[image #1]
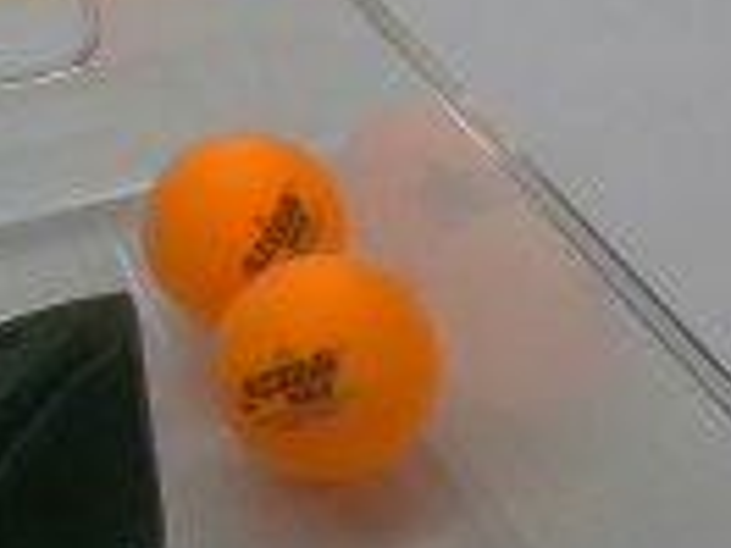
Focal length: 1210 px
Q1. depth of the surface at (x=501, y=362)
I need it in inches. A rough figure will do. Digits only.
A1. 10

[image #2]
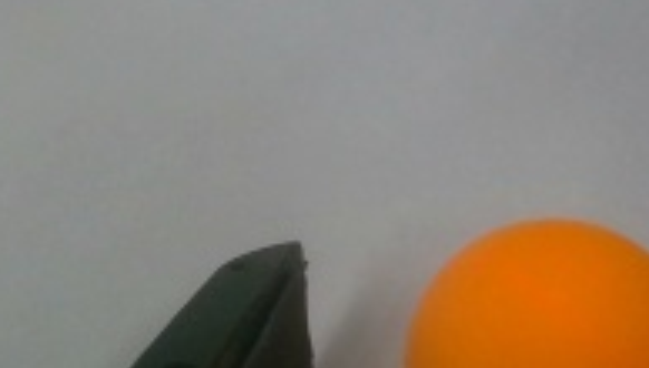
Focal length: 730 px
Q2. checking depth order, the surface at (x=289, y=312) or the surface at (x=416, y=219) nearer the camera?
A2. surface at (x=289, y=312)

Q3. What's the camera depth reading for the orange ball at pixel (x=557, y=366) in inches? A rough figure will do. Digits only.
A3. 3

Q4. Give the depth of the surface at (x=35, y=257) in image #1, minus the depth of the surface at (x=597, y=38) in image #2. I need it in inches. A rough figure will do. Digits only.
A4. 5

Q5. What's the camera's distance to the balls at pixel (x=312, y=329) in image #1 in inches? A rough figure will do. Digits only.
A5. 8

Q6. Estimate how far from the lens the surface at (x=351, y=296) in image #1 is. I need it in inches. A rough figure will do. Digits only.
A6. 8

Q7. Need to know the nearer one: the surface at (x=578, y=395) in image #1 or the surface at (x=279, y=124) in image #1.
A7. surface at (x=578, y=395) in image #1

